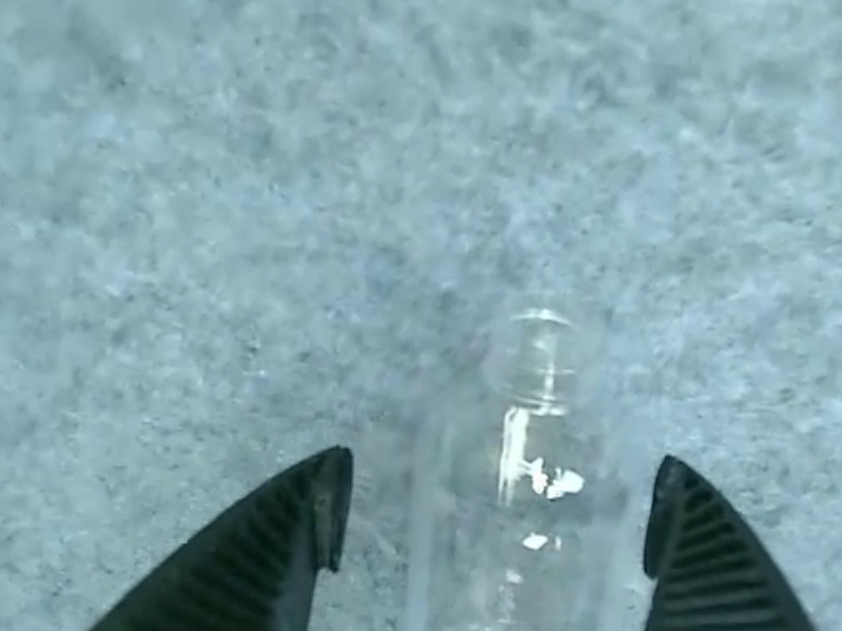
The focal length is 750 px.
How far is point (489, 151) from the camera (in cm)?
13.0
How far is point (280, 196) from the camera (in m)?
0.138
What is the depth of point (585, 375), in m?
0.147
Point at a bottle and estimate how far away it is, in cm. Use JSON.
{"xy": [519, 514], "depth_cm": 16.1}
